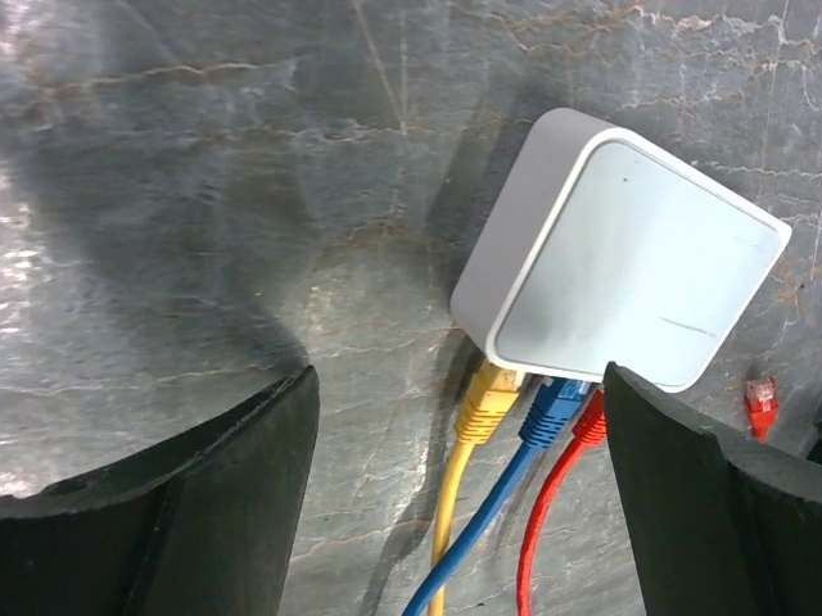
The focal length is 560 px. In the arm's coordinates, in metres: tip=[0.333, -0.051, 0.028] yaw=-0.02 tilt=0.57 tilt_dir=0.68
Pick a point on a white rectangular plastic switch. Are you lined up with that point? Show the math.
White rectangular plastic switch: at (624, 257)
Going straight down, the gripper lands at: (429, 339)
Offset right in the image: about 0.050 m
Offset up in the image: about 0.026 m
Image right, in the arm's axes = (cos(yaw), sin(yaw)) = (cos(-0.02), sin(-0.02)) = (1.000, -0.020)
Image up, in the arm's axes = (-sin(yaw), cos(yaw)) = (0.020, 1.000)
Move = offset right * image right + offset up * image up = 0.050 * (1.000, -0.020) + 0.026 * (0.020, 1.000) = (0.051, 0.025) m
New position = tip + move = (0.333, -0.051) + (0.051, 0.025) = (0.384, -0.026) m
Length of the move = sqrt(0.051^2 + 0.025^2) = 0.057 m
Lined up (within 0.02 m)? 0.057 >= 0.02, so no
